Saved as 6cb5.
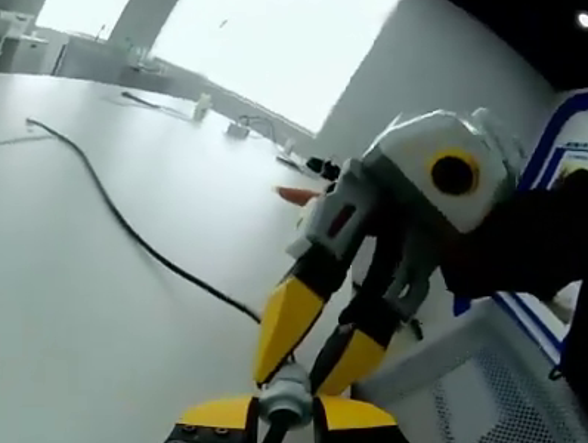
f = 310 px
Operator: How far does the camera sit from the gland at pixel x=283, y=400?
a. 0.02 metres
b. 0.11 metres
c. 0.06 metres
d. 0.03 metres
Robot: b
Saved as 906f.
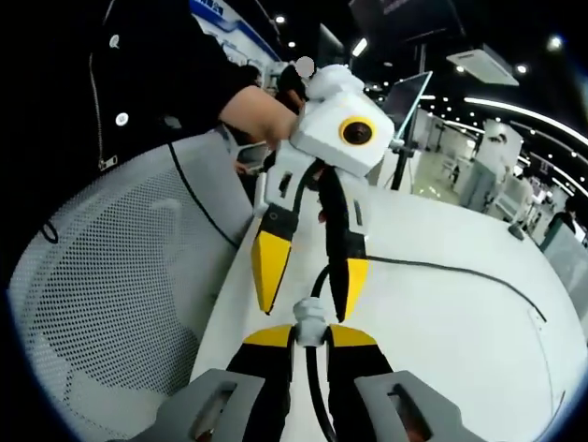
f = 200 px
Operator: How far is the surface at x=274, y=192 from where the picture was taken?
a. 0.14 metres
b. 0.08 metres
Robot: a
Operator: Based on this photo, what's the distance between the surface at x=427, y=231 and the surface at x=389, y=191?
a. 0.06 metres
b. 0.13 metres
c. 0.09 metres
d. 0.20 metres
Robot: d
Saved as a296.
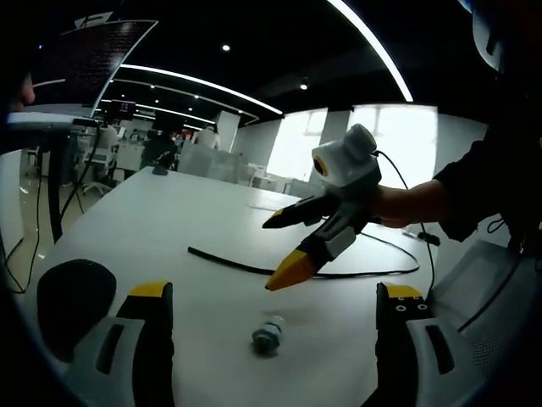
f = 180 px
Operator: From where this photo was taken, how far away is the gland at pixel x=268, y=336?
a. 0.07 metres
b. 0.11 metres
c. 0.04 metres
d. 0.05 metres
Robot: b
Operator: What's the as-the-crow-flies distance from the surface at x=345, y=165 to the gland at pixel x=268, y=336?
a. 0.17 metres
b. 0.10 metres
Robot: a
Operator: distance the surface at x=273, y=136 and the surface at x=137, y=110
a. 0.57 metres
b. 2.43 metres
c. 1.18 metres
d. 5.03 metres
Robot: d
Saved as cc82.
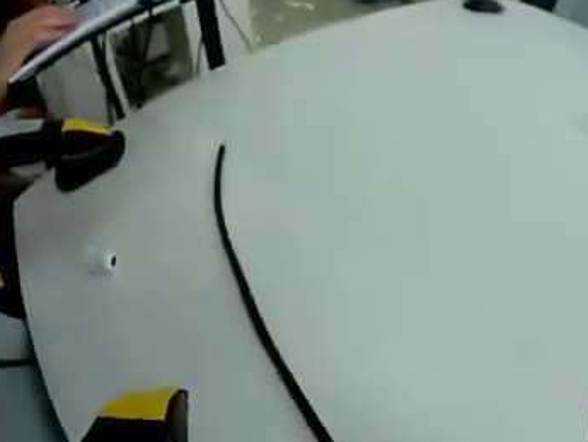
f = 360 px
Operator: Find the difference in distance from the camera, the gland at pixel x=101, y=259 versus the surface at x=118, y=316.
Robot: 0.04 metres
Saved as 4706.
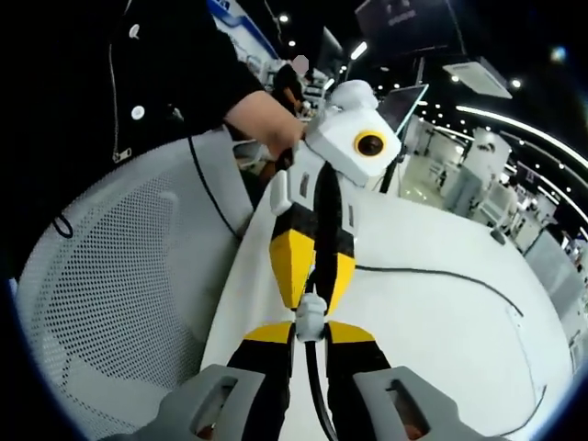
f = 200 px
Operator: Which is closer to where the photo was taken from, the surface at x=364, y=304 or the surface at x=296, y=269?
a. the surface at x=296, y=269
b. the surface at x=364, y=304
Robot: a
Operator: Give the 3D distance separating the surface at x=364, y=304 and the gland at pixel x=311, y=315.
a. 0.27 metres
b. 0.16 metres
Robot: b
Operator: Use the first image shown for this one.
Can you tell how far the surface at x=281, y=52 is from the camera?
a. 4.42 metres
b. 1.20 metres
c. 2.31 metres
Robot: c
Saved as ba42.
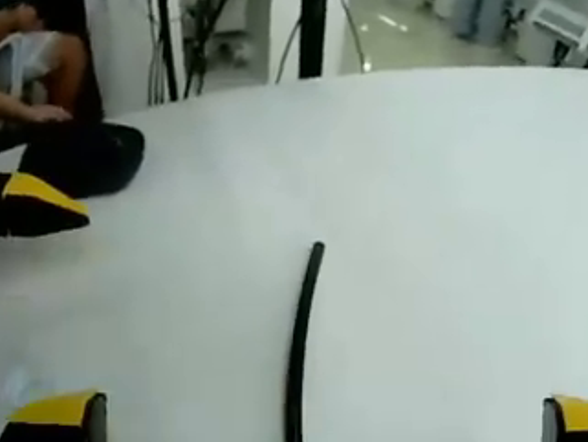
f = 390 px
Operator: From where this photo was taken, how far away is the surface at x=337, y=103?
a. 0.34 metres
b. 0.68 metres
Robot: a
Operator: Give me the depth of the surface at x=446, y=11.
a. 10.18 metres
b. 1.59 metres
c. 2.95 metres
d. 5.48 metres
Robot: c
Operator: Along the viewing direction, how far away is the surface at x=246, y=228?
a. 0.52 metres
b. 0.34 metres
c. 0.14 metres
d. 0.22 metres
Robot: d
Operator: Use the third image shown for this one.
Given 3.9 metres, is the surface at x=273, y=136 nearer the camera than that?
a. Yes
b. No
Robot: b
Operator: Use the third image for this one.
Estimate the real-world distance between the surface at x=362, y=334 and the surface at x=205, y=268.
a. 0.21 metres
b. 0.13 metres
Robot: a
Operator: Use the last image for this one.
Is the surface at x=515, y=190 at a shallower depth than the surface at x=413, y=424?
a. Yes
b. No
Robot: b
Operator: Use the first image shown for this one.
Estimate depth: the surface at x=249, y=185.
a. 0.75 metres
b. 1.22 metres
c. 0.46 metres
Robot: a
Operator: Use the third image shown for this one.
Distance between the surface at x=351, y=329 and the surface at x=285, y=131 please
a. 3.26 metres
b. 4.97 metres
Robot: b
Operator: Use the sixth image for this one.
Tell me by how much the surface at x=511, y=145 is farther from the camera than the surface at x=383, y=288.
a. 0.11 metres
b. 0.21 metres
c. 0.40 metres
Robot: a
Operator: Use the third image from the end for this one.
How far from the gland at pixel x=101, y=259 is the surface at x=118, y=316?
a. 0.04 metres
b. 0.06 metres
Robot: b
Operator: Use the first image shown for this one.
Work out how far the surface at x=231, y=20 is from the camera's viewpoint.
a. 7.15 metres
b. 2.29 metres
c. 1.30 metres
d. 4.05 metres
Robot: b
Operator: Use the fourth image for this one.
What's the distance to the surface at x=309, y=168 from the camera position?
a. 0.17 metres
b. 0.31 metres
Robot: b
